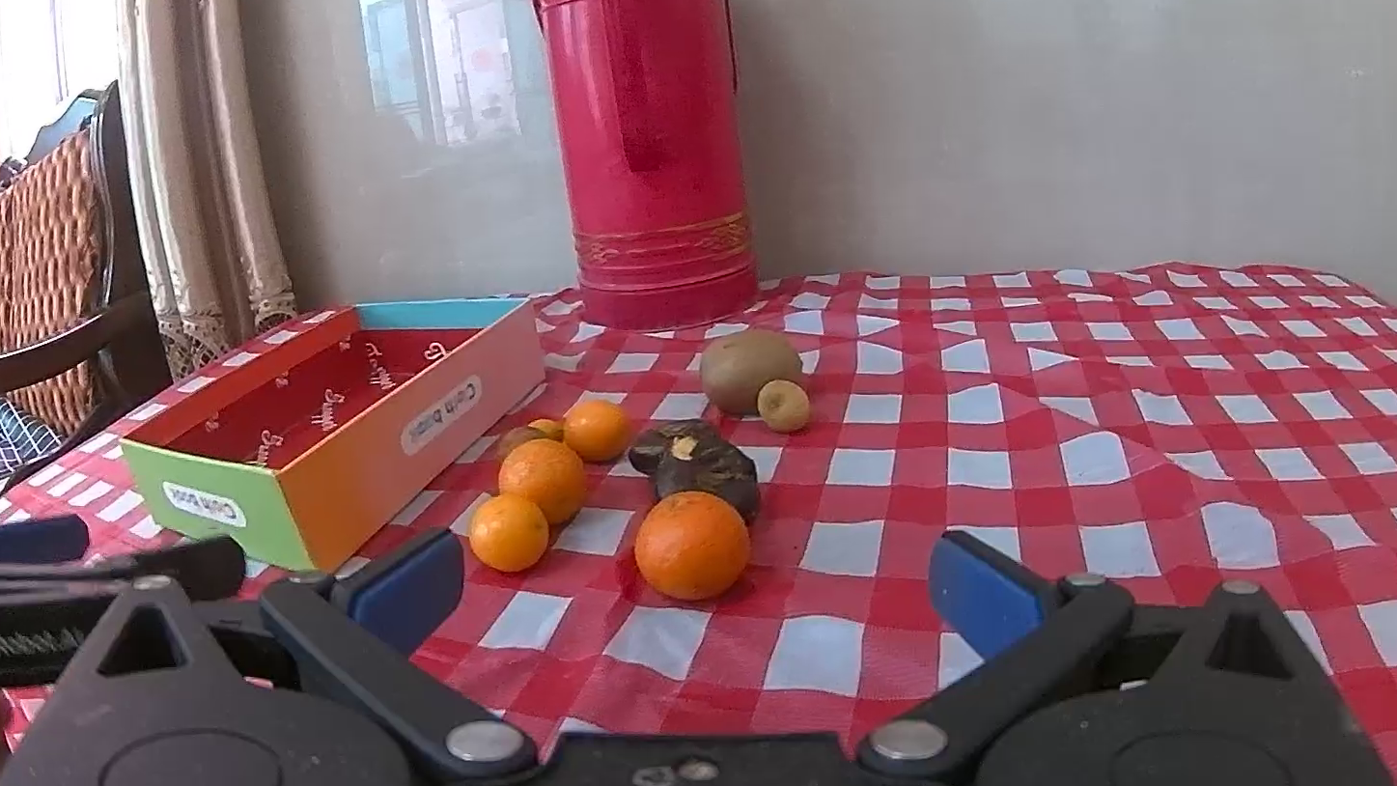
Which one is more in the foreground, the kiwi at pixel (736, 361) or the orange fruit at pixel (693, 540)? The orange fruit
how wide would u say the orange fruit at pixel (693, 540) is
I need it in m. Approx. 0.040 m
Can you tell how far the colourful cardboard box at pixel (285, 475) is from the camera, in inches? Approx. 10.5 in
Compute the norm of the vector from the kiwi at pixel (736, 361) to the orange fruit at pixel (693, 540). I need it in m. Approx. 0.158 m
